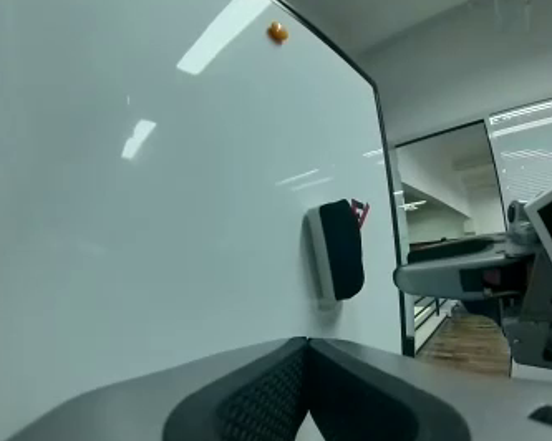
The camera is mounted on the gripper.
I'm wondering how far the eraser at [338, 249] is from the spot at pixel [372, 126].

31.7 cm

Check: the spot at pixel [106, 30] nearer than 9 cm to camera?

no

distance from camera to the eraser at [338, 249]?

27.3 cm

